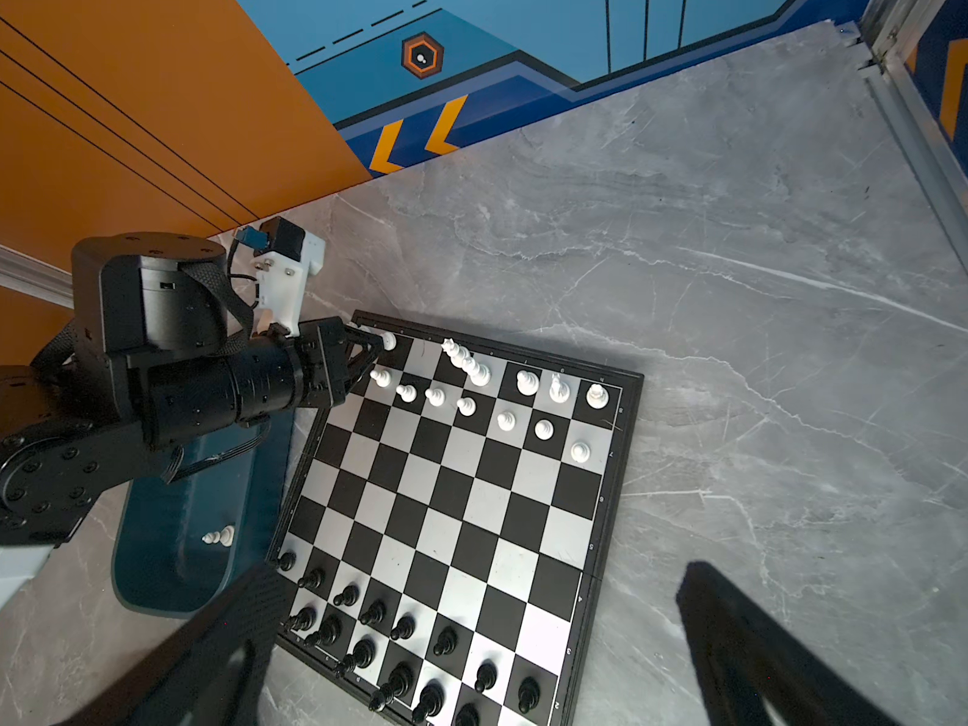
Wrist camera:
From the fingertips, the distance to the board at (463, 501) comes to 28.9 cm.
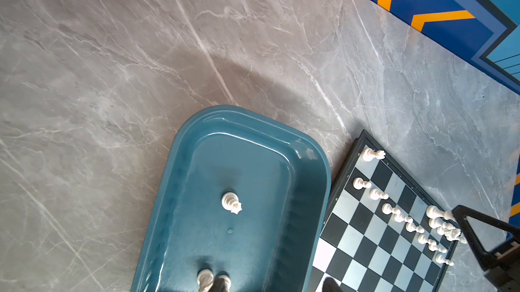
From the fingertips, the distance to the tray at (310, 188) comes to 17.0 cm.
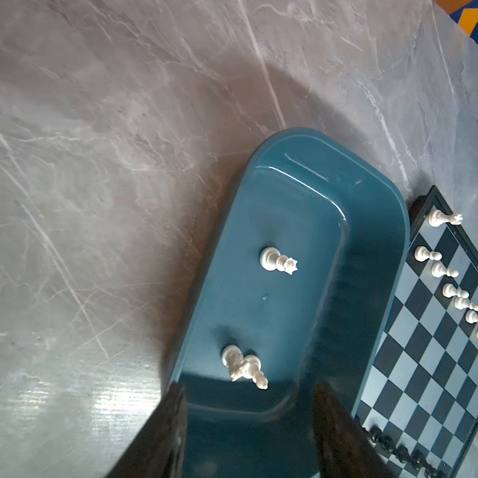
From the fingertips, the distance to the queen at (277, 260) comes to 14.6 cm.
